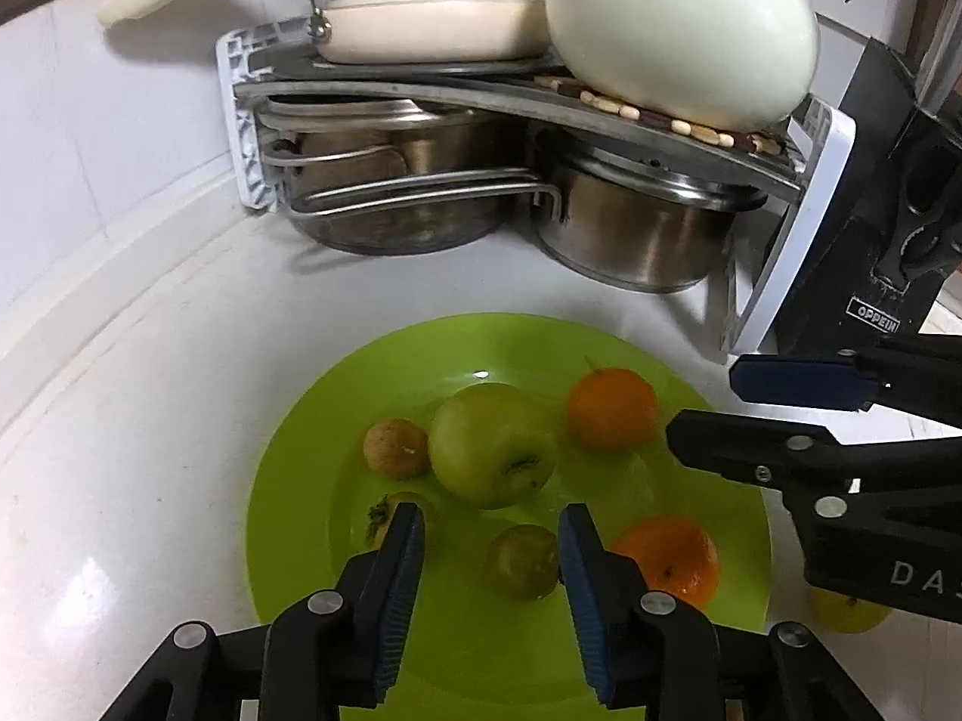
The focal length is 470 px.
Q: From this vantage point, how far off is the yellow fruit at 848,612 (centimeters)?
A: 14.1 cm.
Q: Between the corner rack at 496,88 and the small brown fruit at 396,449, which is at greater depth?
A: The corner rack.
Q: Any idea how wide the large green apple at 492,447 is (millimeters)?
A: 47 mm.
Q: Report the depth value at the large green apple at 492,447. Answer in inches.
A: 6.4 in.
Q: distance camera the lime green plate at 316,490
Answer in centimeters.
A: 18.2 cm.
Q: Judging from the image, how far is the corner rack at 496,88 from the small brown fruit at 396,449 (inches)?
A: 7.6 in.
